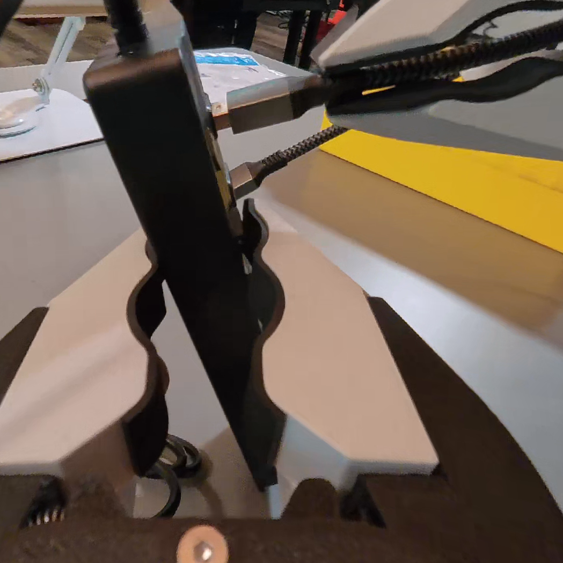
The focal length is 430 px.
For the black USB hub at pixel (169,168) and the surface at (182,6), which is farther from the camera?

surface at (182,6)

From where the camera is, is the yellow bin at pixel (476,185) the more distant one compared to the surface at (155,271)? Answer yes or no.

yes

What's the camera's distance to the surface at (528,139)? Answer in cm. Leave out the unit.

11.5

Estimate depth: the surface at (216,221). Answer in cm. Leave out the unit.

10.0

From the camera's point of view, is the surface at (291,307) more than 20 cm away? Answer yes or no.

no

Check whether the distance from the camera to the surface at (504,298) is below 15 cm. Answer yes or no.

no

